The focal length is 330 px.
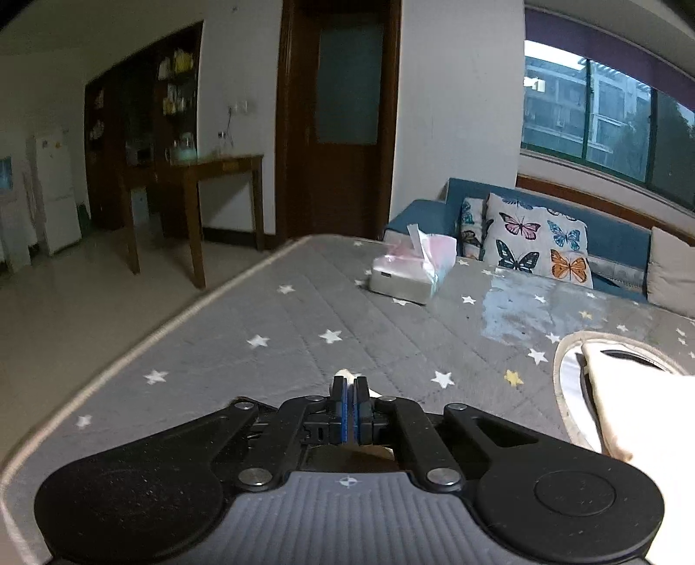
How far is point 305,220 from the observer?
2449mm

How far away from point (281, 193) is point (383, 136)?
86.1cm

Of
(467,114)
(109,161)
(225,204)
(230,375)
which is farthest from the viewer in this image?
(109,161)

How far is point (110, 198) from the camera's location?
2.95m

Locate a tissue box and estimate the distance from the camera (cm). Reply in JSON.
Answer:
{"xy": [411, 276], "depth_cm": 40.4}

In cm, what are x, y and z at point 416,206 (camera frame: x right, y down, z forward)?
(34.0, -50.8, 158.4)

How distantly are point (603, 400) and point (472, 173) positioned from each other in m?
1.84

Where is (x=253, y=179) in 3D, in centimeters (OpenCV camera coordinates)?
(-72.5, -94.7, 221.8)

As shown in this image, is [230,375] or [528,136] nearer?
[230,375]

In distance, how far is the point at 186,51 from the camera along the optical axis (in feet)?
6.35

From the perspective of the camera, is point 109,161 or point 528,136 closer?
point 528,136

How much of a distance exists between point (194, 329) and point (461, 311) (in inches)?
12.92

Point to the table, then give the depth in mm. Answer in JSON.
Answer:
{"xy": [303, 330], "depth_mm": 351}

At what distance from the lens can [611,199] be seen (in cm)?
177.6

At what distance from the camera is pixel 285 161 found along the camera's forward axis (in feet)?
7.04

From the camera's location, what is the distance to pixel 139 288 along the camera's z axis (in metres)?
1.88

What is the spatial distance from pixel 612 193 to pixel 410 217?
1843mm

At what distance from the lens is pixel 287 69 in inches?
70.56

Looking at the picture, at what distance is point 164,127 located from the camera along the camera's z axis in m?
2.45
